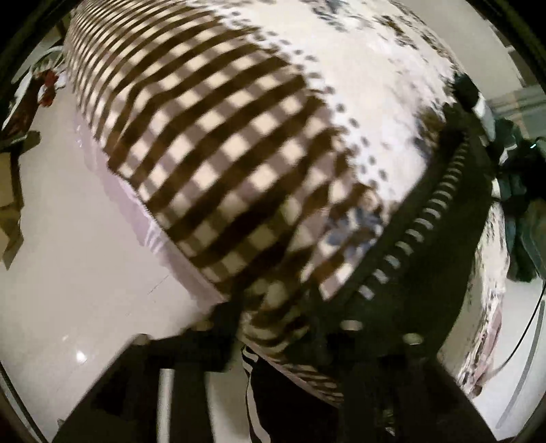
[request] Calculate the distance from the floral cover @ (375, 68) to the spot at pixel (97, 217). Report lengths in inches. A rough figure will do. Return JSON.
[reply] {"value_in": 32}
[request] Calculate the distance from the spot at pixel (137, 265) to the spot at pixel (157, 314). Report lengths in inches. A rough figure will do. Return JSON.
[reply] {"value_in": 7}
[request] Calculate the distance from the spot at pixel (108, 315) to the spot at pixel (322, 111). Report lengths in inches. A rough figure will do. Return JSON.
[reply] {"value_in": 32}
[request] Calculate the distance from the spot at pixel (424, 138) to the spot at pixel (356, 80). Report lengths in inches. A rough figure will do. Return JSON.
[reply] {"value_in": 5}
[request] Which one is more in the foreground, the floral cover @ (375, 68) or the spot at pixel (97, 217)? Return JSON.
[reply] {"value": "floral cover @ (375, 68)"}
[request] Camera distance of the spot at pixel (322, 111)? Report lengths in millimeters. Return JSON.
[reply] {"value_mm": 180}
